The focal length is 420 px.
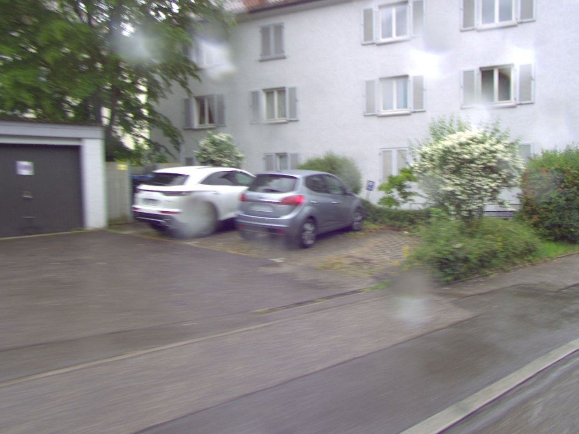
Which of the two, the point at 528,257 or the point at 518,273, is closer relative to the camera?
the point at 518,273

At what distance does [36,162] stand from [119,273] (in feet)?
18.8

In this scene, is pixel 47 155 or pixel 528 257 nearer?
pixel 528 257

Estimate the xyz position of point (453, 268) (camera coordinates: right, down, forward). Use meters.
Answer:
(2.67, 0.80, 6.73)

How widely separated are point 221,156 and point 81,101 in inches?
214

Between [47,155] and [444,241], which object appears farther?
[47,155]

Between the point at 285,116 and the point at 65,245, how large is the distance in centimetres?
1153

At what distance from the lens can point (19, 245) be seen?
8887 millimetres

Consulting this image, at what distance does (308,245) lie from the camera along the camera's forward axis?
8884mm

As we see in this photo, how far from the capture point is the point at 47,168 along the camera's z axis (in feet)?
34.6

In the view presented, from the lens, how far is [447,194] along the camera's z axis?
347 inches

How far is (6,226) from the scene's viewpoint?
1010 centimetres

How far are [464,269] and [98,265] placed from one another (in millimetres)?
6060

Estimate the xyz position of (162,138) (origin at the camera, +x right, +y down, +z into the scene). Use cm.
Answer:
(-627, -378, 2105)

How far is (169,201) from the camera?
9.48 metres

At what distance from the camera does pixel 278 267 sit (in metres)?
7.25

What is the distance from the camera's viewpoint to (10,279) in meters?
6.04

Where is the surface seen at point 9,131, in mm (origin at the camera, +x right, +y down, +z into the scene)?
(-6383, -1875, 9791)

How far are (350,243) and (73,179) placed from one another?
7.21 meters

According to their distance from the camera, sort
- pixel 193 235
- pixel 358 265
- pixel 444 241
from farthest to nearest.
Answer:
1. pixel 193 235
2. pixel 358 265
3. pixel 444 241

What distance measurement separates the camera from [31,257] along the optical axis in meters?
7.67

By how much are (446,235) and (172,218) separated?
18.9 ft

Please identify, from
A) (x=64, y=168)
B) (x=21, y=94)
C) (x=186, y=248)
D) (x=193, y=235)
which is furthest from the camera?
(x=21, y=94)
